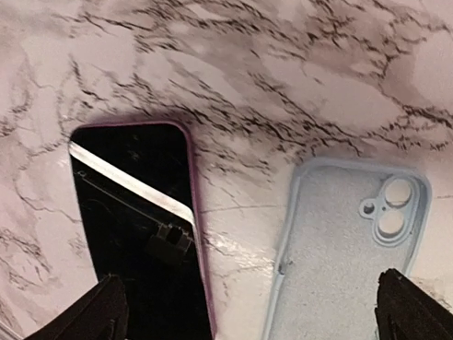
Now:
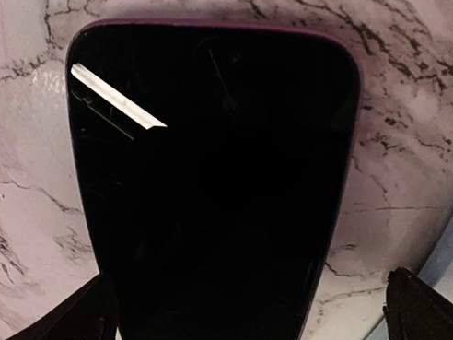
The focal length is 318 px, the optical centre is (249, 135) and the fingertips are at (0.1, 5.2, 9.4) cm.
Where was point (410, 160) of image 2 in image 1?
[242, 177]
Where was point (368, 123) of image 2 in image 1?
[209, 159]
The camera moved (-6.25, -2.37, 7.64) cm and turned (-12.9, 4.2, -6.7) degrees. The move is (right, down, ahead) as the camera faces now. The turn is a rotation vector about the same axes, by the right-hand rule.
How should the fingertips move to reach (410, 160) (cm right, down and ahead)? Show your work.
Same point in image 1: (242, 177)
Lens distortion: too large to triangulate
Depth by eye ≈ 8.4 cm
Right of the camera ≈ 4.7 cm
Down from the camera ≈ 0.7 cm
From the fingertips = (right, down, depth) - fingertips = (4.7, 0.7, 8.4) - (0.1, 5.2, 9.4) = (4.6, -4.5, -1.0) cm
Would closing now pinch that exact spot? no
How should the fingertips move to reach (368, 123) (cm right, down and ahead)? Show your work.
Same point in image 1: (209, 159)
Lens distortion: small
With the camera's turn undone = (209, 159) rotated by (12.9, -4.2, 6.7) degrees = (186, 81)
Shift in x = 186 - 368 = -182 px
Pixels from centre = 186 - 249 = -63 px
Depth = (focal length * move right - pixels from centre * move ahead) / shift = (318 * (-6.25) - (-63) * 7.64) / (-182) = (-1987.5 - (-481.32)) / (-182) = -1506.18 / (-182) = 8.3 cm
Right of the camera ≈ 3.3 cm
Down from the camera ≈ -0.3 cm
From the fingertips = (right, down, depth) - fingertips = (3.3, -0.3, 8.3) - (0.1, 5.2, 9.4) = (3.2, -5.5, -1.1) cm
Would closing now pinch that exact spot? no
